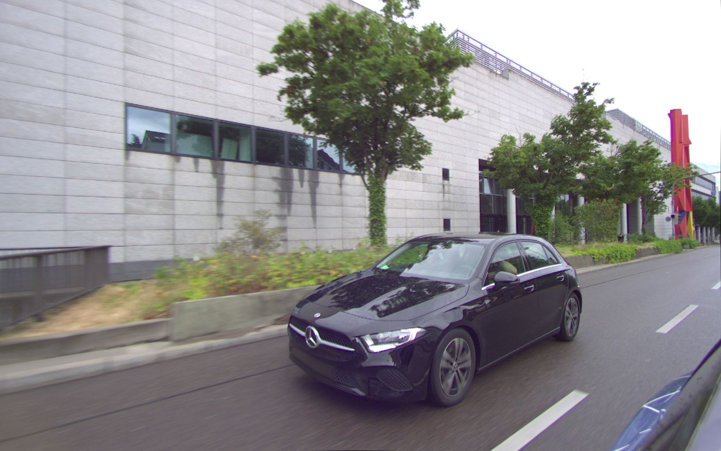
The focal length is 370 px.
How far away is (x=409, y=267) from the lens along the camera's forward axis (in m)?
4.74

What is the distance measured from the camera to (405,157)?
1238 cm

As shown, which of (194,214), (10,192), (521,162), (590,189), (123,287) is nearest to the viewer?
(123,287)

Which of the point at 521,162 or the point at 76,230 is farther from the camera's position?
the point at 521,162

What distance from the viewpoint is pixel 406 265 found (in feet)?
15.4

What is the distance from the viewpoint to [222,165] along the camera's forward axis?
46.7 feet

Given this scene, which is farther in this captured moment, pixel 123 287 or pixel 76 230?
pixel 76 230

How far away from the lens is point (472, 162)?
82.3 ft

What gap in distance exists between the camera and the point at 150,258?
41.3ft

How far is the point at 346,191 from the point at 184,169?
7355 mm

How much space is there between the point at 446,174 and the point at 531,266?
2209cm

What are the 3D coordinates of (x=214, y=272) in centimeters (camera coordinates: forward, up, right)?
(535, -70, -202)

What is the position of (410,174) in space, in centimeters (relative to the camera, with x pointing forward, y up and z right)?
(2104, 251, 309)

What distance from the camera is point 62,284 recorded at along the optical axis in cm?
623

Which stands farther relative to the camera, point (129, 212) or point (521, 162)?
point (521, 162)

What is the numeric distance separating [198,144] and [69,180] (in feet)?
14.7

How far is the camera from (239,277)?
17.6ft

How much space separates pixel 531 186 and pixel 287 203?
1288 cm

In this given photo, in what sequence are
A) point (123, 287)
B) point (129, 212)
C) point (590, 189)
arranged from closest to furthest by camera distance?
point (123, 287), point (129, 212), point (590, 189)

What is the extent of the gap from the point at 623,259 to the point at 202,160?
57.5 ft

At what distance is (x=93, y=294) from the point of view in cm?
719

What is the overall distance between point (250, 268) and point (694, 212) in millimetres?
59473

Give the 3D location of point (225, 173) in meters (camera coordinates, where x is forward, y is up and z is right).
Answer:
(14.27, 1.76, -4.98)
